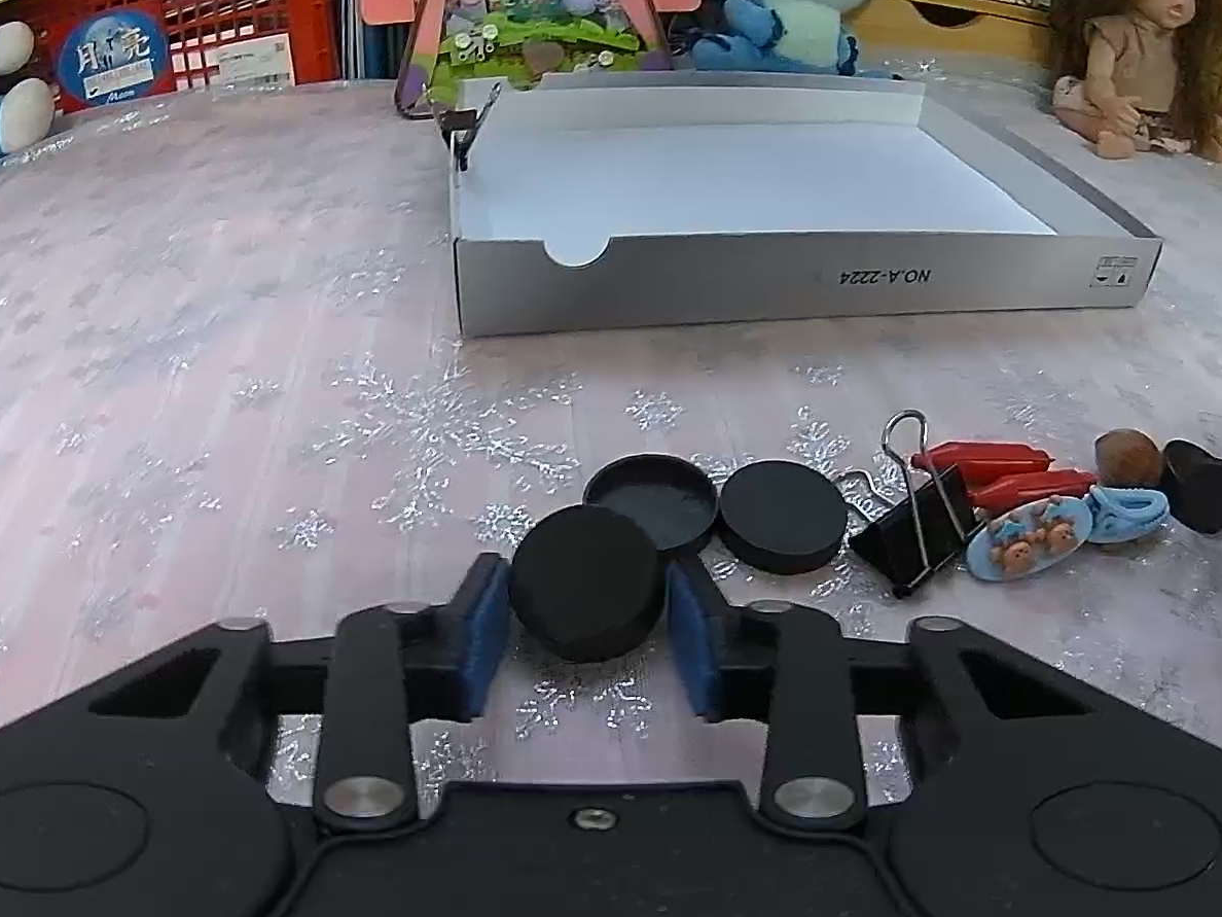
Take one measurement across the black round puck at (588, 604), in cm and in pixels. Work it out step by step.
True size ≈ 3.2 cm
Edge pixels: (588, 503), (588, 663)
Size in pixels = 663 − 503 = 160 px
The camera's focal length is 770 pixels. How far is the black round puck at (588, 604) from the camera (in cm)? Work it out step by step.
Distance from the camera = focal length × true size ÷ size in pixels = 770 × 3.2 ÷ 160 = 15.4 cm
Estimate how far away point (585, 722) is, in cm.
14.5
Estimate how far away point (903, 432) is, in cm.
21.9
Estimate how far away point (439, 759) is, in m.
0.14
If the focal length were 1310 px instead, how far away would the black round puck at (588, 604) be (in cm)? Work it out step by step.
Distance from the camera = focal length × true size ÷ size in pixels = 1310 × 3.2 ÷ 160 = 26.2 cm
